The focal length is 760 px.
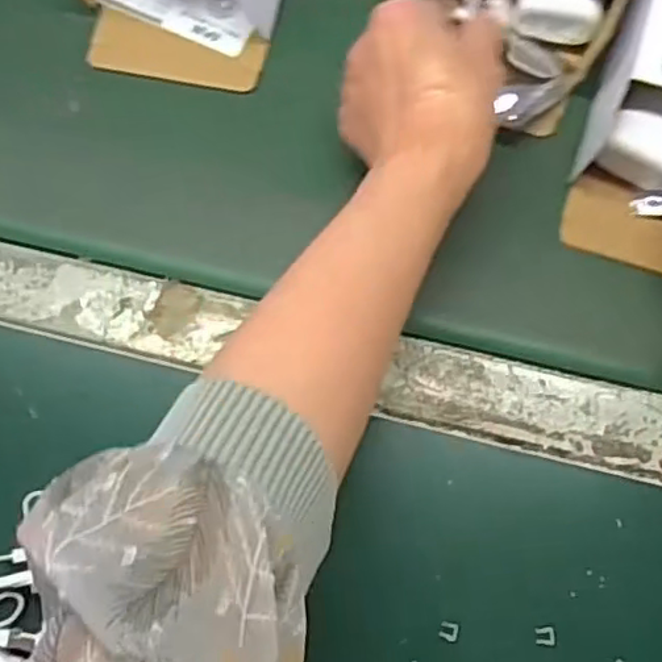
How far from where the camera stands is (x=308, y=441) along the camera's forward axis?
235mm

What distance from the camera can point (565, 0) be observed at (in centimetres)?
40.5

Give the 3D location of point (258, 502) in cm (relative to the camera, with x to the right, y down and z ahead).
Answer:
(-2.0, 4.9, 21.1)

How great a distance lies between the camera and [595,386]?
1.182 ft

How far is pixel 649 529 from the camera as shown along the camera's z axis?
332 mm

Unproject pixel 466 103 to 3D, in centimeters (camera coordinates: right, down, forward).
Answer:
(5.8, -9.5, 32.5)

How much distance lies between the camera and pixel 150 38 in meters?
0.434

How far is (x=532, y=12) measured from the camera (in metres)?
0.409

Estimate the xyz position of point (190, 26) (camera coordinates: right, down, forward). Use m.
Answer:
(-0.078, -0.167, 0.434)

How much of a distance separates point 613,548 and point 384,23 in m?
0.255

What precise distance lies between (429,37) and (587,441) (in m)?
0.198

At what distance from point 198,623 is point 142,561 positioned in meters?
0.023

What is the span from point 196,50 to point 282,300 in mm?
224

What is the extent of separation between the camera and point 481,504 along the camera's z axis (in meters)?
0.337

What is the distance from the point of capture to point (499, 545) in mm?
332

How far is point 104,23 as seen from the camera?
17.18 inches
